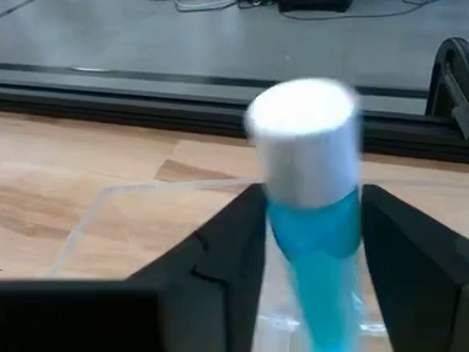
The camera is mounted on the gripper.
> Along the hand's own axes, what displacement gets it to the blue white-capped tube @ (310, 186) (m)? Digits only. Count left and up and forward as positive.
[0.003, 0.013, -0.017]
